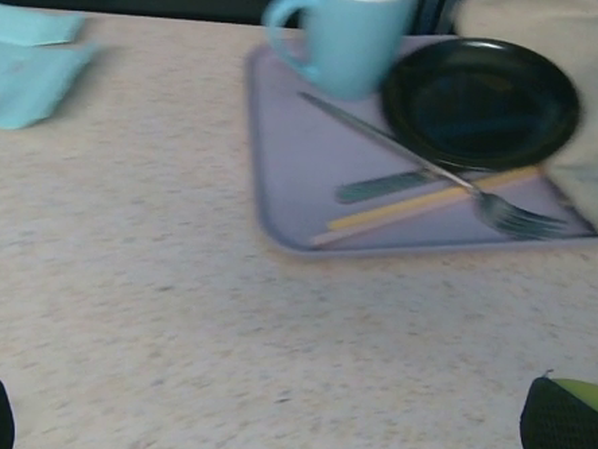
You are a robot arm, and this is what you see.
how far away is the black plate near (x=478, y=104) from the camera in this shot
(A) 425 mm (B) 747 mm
A
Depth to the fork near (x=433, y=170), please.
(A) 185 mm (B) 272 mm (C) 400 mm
C
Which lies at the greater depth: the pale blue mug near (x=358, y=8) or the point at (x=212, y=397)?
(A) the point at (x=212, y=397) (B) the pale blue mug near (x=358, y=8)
B
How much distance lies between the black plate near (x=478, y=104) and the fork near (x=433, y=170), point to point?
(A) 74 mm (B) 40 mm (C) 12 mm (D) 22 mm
A
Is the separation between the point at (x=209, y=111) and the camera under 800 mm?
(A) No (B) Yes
B
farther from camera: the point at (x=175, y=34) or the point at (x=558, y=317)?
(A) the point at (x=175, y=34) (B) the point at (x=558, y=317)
A
